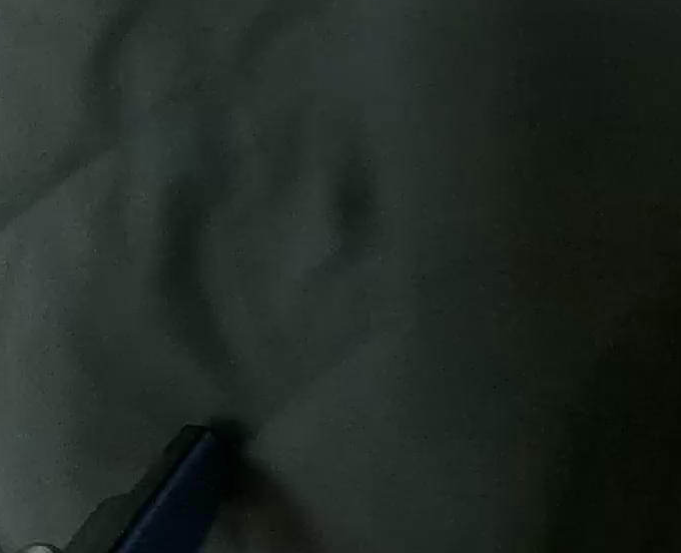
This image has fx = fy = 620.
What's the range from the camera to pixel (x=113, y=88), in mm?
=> 140 mm
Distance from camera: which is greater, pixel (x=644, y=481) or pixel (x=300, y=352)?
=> Pixel (x=300, y=352)
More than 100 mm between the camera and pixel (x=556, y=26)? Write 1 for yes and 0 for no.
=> 0
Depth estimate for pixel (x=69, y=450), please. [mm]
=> 158 mm
